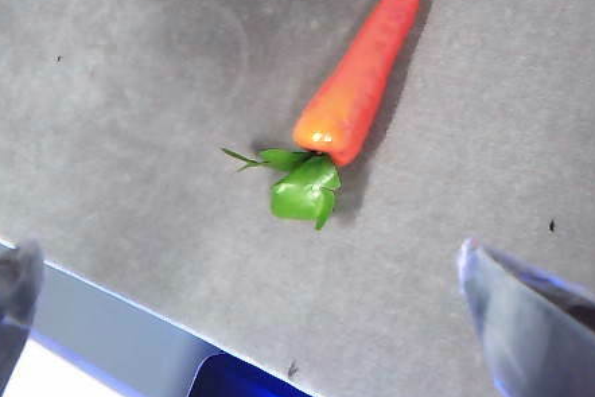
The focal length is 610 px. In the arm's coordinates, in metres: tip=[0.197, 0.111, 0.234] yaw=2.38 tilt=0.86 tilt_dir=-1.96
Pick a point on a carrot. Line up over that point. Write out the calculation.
Carrot: at (334, 124)
Going straight down, the gripper lands at: (417, 347)
Offset right in the picture ≈ -0.028 m
Offset up in the picture ≈ 0.118 m
Picture right, in the arm's axes = (cos(yaw), sin(yaw)) = (cos(2.38), sin(2.38)) = (-0.724, 0.690)
Picture up, in the arm's axes = (-sin(yaw), cos(yaw)) = (-0.690, -0.724)
Move = offset right · picture right + offset up · picture up = -0.028 · (-0.724, 0.690) + 0.118 · (-0.690, -0.724) = (-0.061, -0.105) m
Target = tip + move = (0.197, 0.111) + (-0.061, -0.105) = (0.136, 0.006) m
Distance to move = √((-0.061)² + (-0.105)²) = 0.121 m
Already lined up (within 0.02 m)? 0.121 ≥ 0.02, so no
